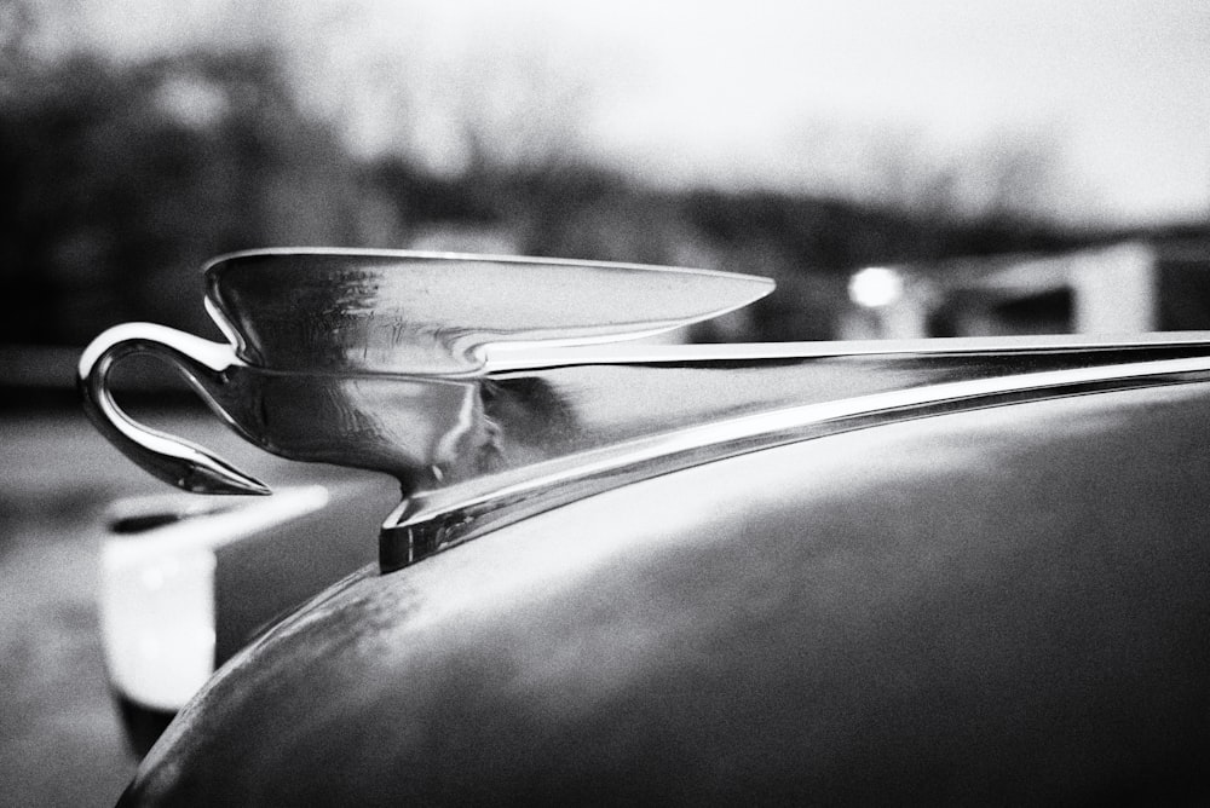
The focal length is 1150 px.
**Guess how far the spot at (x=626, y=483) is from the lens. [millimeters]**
392

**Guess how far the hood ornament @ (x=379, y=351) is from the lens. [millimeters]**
375

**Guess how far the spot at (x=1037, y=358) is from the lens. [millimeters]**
404

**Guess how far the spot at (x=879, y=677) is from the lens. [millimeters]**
308

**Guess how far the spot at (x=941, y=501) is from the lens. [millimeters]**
345

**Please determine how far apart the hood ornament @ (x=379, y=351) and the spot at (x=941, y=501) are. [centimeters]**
18.4

